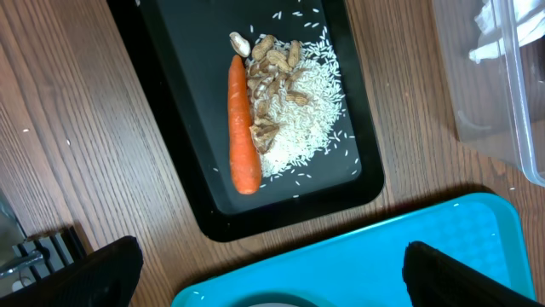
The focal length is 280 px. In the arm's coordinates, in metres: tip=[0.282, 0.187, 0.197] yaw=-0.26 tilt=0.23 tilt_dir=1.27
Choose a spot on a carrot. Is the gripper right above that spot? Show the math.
Carrot: at (244, 162)
Where the gripper would land: (271, 148)
Error right in the picture ~ -0.025 m
Error up in the picture ~ -0.014 m
Picture right, in the arm's axes = (cos(yaw), sin(yaw)) = (cos(-0.26), sin(-0.26)) = (0.966, -0.257)
Picture up, in the arm's axes = (-sin(yaw), cos(yaw)) = (0.257, 0.966)
Move = error right * picture right + error up * picture up = -0.025 * (0.966, -0.257) + (-0.014) * (0.257, 0.966) = (-0.028, -0.007) m
Goal = tip + move = (0.282, 0.187) + (-0.028, -0.007) = (0.254, 0.180) m
Distance to move = sqrt((-0.028)**2 + (-0.007)**2) = 0.029 m
Lined up (within 0.02 m)? 0.029 >= 0.02, so no
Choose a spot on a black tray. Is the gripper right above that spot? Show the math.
Black tray: at (174, 31)
Where the gripper would land: (271, 148)
Error right in the picture ~ -0.094 m
Error up in the picture ~ 0.109 m
Picture right, in the arm's axes = (cos(yaw), sin(yaw)) = (cos(-0.26), sin(-0.26)) = (0.966, -0.257)
Picture up, in the arm's axes = (-sin(yaw), cos(yaw)) = (0.257, 0.966)
Move = error right * picture right + error up * picture up = -0.094 * (0.966, -0.257) + 0.109 * (0.257, 0.966) = (-0.063, 0.129) m
Goal = tip + move = (0.282, 0.187) + (-0.063, 0.129) = (0.219, 0.316) m
Distance to move = sqrt((-0.063)**2 + 0.129**2) = 0.144 m
Lined up (within 0.02 m)? 0.144 >= 0.02, so no
